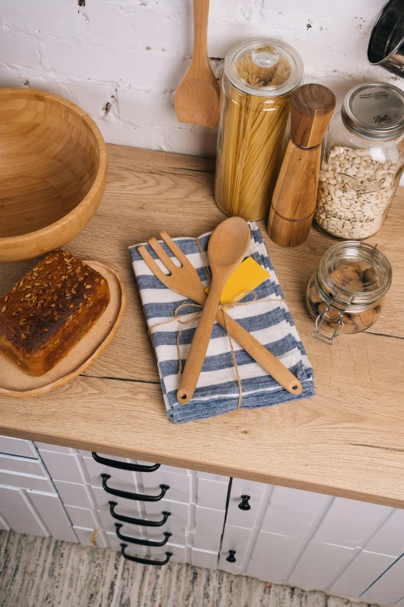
Operator: How far back from the lens is the striped kitchen towel? Roughly is fine.
Robot: 45 inches
Operator: What depth does the camera see the wooden fork at? Roughly is fine.
Robot: 46 inches
Operator: How far apart, point to point, are the striped kitchen towel at 219,349 and the wooden fork at 198,295? Roughly is fine.
Robot: 4 inches
Operator: How far does the glass jar of spaghetti at 253,123 lie from the point of view of this shot? Roughly is fine.
Robot: 45 inches
Operator: In this photo, does the wooden pepper grinder lie less than 33 inches from the point the shot was taken from? Yes or no?
Robot: no
Operator: Need depth of the spot at 6,360 from the camera. Roughly is fine.
Robot: 45 inches
Operator: Depth estimate for the wooden spoon at 221,270, please. Roughly is fine.
Robot: 46 inches
Operator: Find the real distance, not the image one, between the wooden spoon at 221,270 and the glass jar of spaghetti at 253,123. Roughly is fine.
Robot: 8 inches
